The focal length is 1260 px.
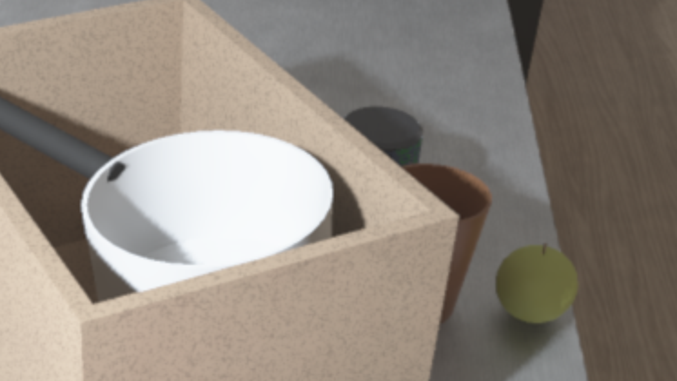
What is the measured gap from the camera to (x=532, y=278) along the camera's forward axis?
1.061 meters

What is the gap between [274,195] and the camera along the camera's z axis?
0.938 meters

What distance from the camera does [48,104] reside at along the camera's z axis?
1043 mm

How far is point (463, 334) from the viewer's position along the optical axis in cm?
107.4

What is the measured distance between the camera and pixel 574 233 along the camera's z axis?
269.8cm

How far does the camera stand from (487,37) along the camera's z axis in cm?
157.0

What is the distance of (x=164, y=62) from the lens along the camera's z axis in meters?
1.088

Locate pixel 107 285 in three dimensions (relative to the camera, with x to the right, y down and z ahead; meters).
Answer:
(-0.153, 0.063, 0.830)

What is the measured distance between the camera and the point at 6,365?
0.871 m

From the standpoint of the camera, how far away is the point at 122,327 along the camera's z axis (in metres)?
0.711
